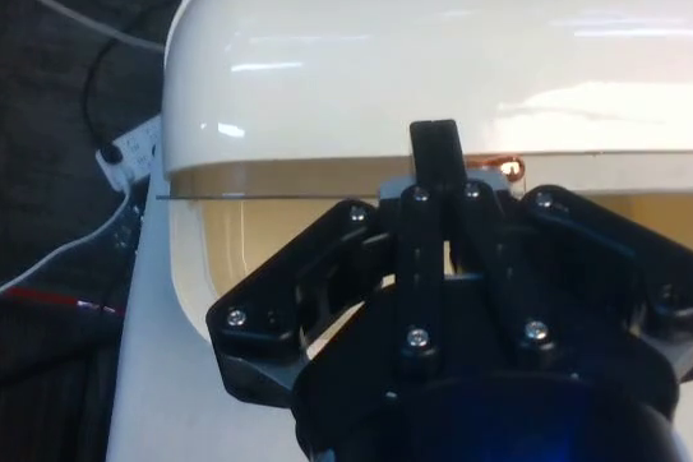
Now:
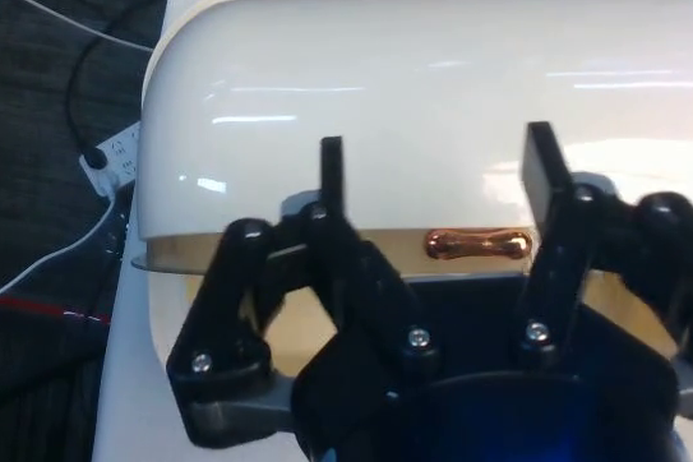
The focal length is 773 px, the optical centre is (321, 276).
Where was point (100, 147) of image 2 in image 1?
[115, 143]
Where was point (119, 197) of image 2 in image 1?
[134, 190]
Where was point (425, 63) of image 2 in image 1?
[426, 15]
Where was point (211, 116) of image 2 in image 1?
[229, 65]
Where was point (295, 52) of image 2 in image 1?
[307, 7]
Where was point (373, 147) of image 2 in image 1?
[378, 90]
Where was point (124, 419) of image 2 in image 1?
[142, 380]
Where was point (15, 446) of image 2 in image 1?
[30, 436]
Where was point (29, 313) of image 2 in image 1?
[46, 305]
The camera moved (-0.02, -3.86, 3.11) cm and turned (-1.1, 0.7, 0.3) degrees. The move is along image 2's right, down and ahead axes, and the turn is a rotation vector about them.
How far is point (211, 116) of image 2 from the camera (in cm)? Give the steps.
Same point in image 1: (229, 65)
Lens distortion: small
Without the rotation = (229, 65) rotated by (1.1, -0.7, -0.3) degrees = (218, 49)
Disparity in y = 49 - 116 = -67 px
Pixels from centre = 49 - 276 = -227 px
Depth = (focal length * move down - pixels from centre * move ahead) / disparity = (773 * (-3.86) - (-227) * 3.11) / (-67) = (-2983.78 - (-705.97)) / (-67) = -2277.81 / (-67) = 34.0 cm
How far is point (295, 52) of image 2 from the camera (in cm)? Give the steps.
Same point in image 1: (307, 7)
Lens distortion: small
Without the rotation = (307, 7) rotated by (1.1, -0.7, -0.3) degrees = (296, -10)
Disparity in y = -10 - 52 = -62 px
Pixels from centre = -10 - 276 = -286 px
Depth = (focal length * move down - pixels from centre * move ahead) / disparity = (773 * (-3.86) - (-286) * 3.11) / (-62) = (-2983.78 - (-889.46)) / (-62) = -2094.32 / (-62) = 33.8 cm
